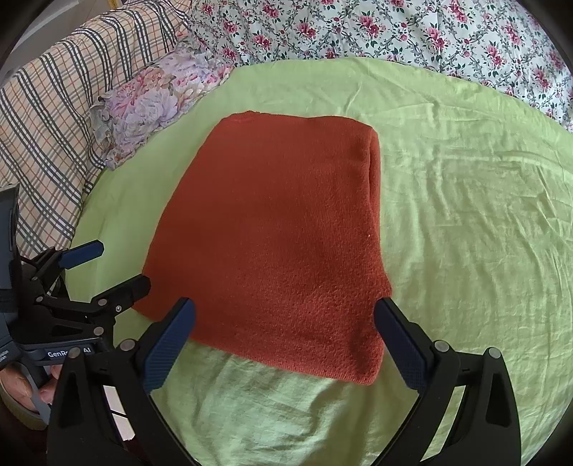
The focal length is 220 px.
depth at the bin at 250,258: Not in view
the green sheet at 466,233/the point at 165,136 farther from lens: The point at 165,136
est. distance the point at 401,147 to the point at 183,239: 0.293 m
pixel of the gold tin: Not in frame
